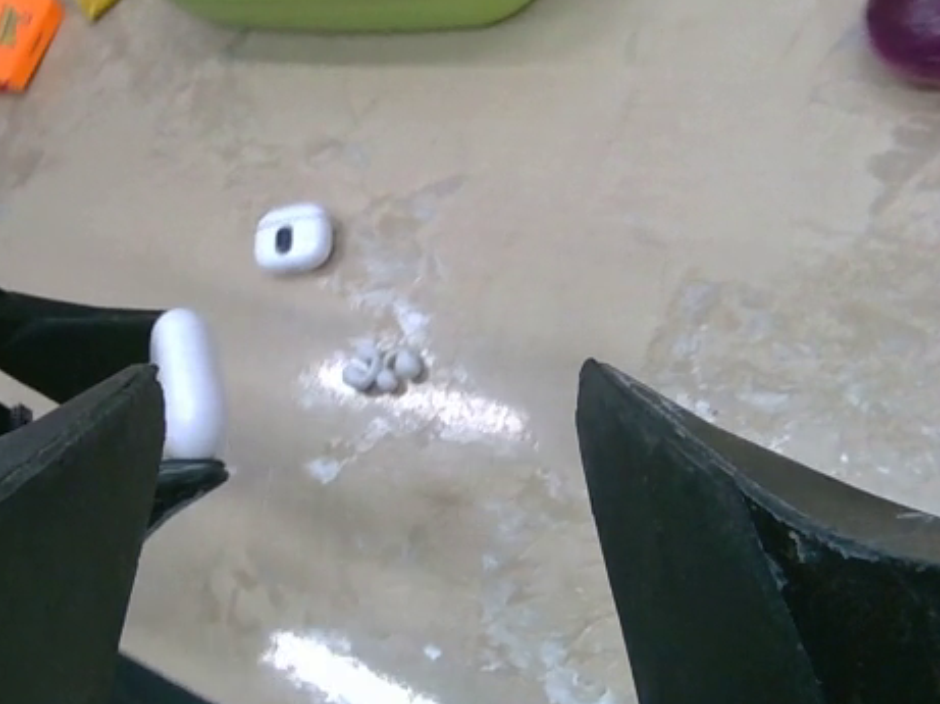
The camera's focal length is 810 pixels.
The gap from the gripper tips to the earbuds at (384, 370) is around 32 cm.
